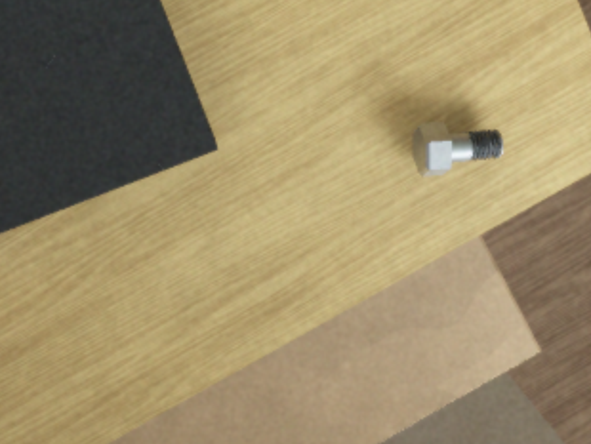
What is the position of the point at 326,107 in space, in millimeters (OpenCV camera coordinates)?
(16, -59, 405)

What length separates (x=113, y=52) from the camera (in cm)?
35.1

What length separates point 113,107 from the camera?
0.359 metres

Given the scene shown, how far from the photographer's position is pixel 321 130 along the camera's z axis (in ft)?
1.342

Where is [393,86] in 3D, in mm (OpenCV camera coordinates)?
(51, -70, 408)

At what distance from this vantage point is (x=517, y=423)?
766 millimetres

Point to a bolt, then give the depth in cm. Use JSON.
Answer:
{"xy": [452, 147], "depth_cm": 40.3}

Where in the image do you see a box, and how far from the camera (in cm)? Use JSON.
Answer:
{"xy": [44, 90], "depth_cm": 35.1}

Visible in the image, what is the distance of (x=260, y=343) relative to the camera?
44.6cm

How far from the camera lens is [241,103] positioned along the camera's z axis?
1.303 feet

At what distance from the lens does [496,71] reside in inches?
16.30

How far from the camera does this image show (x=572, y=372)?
1517mm
